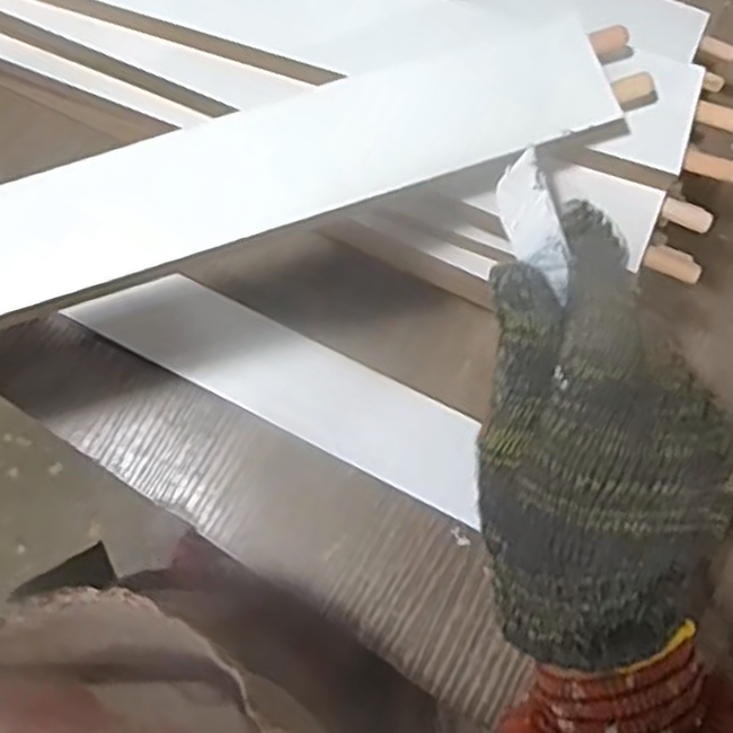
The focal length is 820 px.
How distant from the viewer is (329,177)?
0.27 meters

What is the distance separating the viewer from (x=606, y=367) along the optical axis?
0.26m

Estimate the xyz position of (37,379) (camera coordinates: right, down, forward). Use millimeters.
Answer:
(-172, 3, 431)

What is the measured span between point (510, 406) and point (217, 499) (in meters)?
0.19

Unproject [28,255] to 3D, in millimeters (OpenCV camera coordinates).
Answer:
(-115, -39, 273)

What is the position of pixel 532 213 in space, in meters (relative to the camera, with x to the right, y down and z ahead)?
(0.056, -0.053, 0.274)

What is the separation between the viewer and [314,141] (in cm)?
27.2

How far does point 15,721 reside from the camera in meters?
0.26

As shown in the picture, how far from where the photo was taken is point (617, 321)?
0.26m

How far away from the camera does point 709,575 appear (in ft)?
1.36

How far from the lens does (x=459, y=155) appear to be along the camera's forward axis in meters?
0.27

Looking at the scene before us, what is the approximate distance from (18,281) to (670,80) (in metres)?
0.24

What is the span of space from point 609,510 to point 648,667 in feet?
0.21

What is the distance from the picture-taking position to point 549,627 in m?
0.29

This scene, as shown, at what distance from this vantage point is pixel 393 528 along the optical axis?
1.375 feet

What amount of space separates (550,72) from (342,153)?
7.7 cm

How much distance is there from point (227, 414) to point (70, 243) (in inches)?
6.54

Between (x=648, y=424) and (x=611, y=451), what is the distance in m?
0.01
